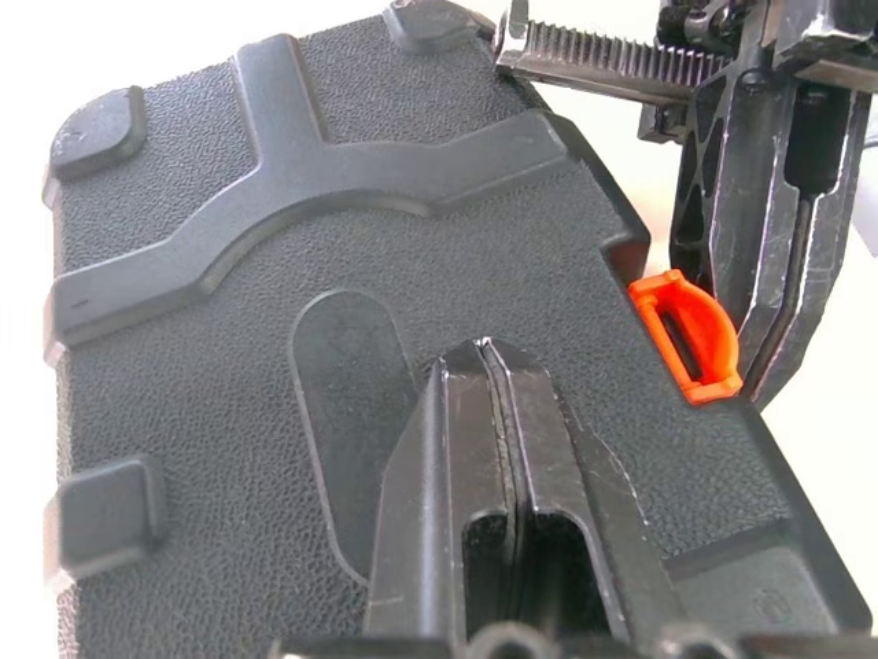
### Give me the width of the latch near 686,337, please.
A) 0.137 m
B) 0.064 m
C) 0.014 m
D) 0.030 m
C

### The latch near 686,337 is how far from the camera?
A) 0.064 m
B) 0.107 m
B

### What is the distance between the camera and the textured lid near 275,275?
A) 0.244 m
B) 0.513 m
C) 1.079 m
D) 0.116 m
D

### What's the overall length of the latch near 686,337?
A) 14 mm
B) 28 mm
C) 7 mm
B

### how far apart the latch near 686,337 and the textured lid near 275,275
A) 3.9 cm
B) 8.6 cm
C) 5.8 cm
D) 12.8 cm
B

